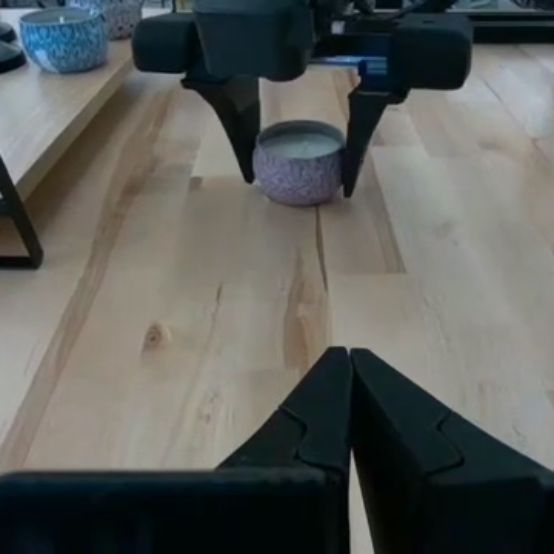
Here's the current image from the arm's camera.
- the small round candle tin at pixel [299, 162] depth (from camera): 29.8 cm.
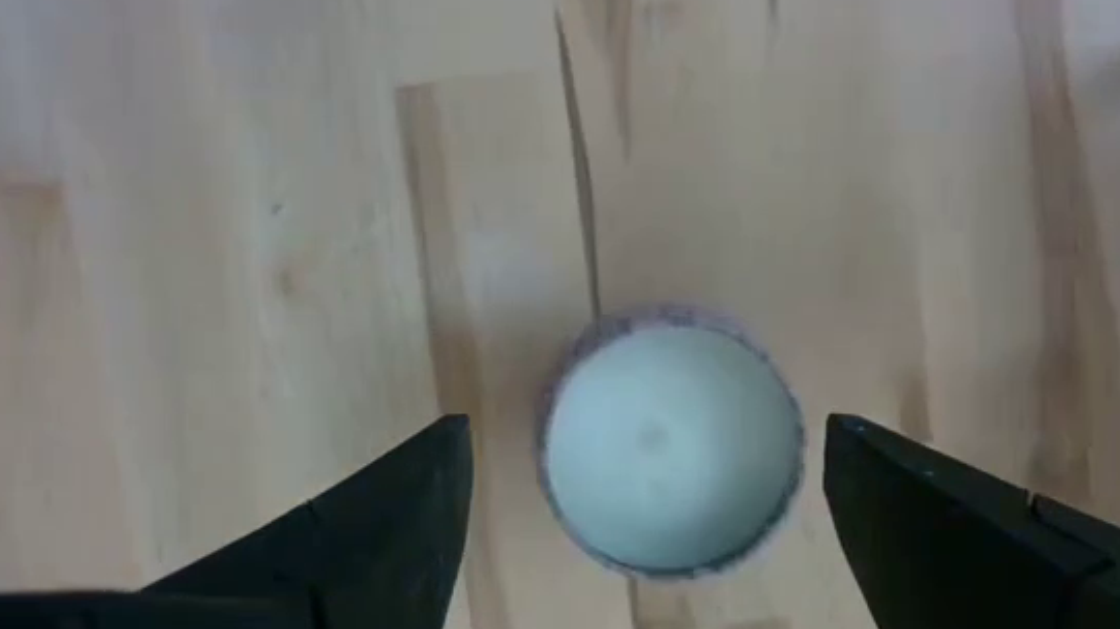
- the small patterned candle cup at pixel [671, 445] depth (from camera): 15.2 cm.
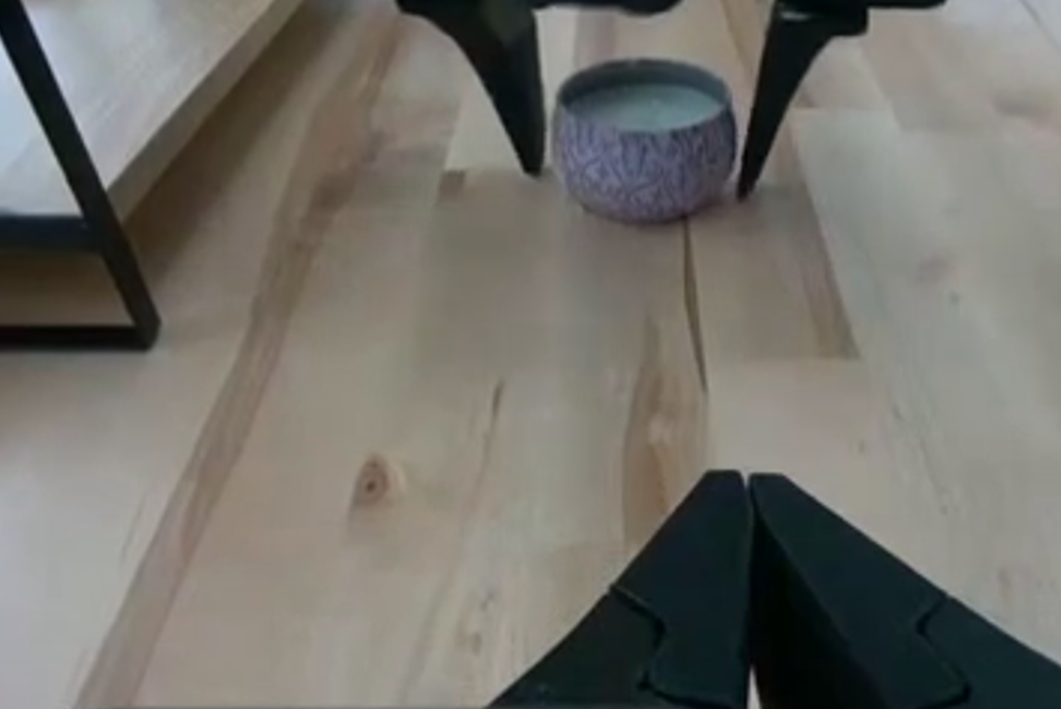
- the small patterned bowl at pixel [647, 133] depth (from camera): 30.4 cm.
